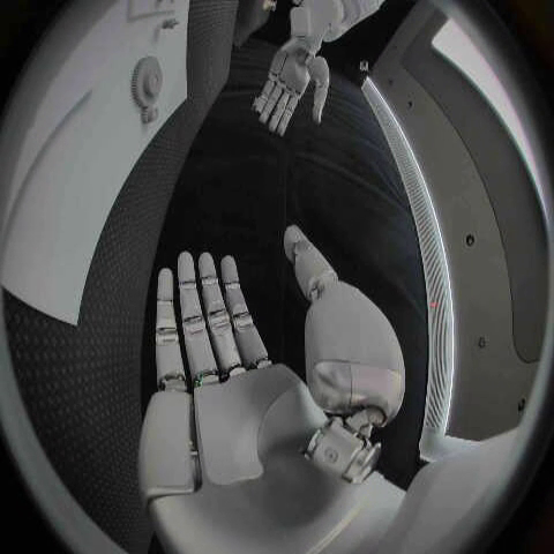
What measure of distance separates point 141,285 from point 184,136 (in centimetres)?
29.5

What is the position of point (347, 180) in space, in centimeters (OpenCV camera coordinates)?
(55.0, -56.6, 98.6)

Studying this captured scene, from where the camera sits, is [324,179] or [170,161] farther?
[324,179]

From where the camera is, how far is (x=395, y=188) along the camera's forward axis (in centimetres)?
120.0

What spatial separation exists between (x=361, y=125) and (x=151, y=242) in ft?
7.046

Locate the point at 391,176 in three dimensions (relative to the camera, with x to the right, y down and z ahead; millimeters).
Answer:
(1263, -859, 1239)

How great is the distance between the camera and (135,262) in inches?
8.09

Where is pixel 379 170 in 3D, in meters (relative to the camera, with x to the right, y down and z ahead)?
(1.032, -0.831, 1.174)

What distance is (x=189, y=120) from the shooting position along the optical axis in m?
0.285

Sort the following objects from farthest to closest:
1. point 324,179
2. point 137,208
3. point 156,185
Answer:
point 324,179 > point 156,185 > point 137,208

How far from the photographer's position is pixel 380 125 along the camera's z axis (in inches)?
60.06

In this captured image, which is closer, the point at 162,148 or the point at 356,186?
the point at 162,148

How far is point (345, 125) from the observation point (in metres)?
1.190

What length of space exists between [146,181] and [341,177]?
114.1cm

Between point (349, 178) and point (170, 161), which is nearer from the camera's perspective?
point (170, 161)

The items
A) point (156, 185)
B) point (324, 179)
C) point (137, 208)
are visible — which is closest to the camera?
point (137, 208)

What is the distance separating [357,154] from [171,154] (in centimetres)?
146.6

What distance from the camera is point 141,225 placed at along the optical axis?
0.207 metres

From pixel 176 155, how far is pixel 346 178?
110.8 cm

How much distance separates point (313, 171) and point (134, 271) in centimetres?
102.1

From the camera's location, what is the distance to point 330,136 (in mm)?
1059

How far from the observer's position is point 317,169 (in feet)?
3.036

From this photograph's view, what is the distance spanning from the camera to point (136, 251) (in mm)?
205
